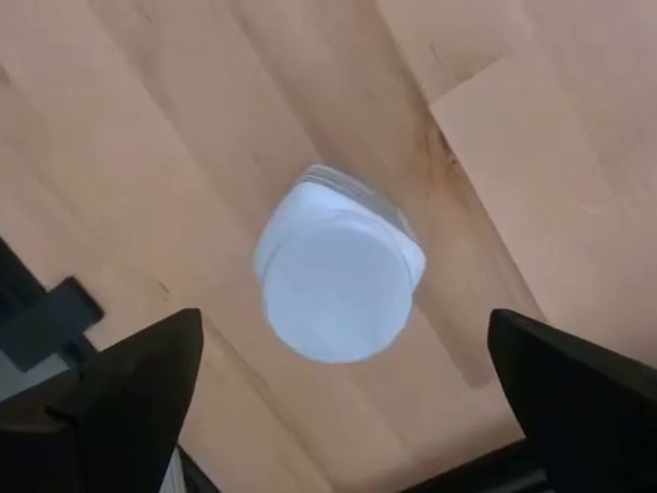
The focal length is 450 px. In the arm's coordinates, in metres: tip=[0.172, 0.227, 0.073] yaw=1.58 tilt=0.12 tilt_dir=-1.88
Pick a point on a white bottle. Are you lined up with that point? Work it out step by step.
White bottle: at (337, 255)
Spot straight below the gripper: (350, 323)
Error right in the picture ≈ -0.003 m
Error up in the picture ≈ 0.018 m
Picture right, in the arm's axes = (cos(yaw), sin(yaw)) = (cos(1.58), sin(1.58)) = (-0.009, 1.000)
Picture up, in the arm's axes = (-sin(yaw), cos(yaw)) = (-1.000, -0.009)
Move = error right * picture right + error up * picture up = -0.003 * (-0.009, 1.000) + 0.018 * (-1.000, -0.009) = (-0.018, -0.003) m
Goal = tip + move = (0.172, 0.227) + (-0.018, -0.003) = (0.154, 0.224) m
Distance to move = sqrt((-0.018)^2 + (-0.003)^2) = 0.018 m
Lined up (within 0.02 m)? 0.018 < 0.02, so yes
